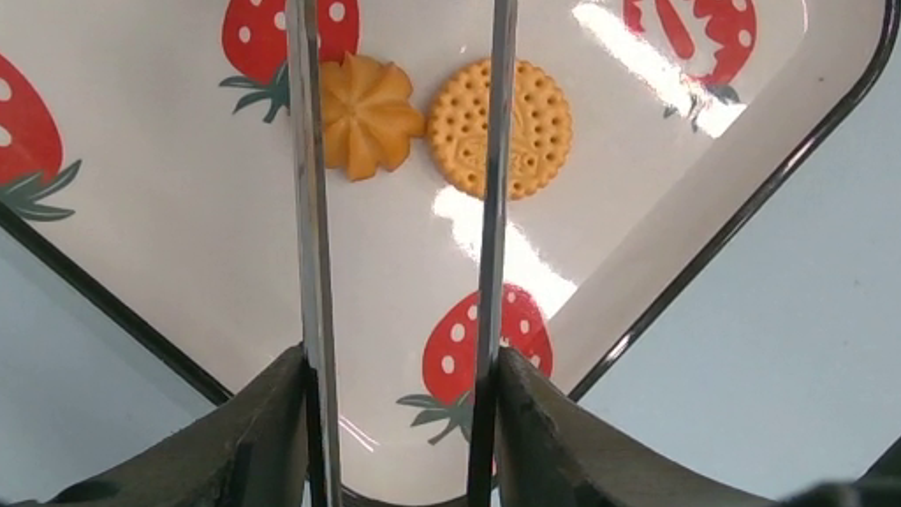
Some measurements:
Are the fingers to the left of the round orange cookie located at (456,124)?
yes
To align with the stationary gripper, must the flower-shaped orange cookie located at (370,118) move right?
yes
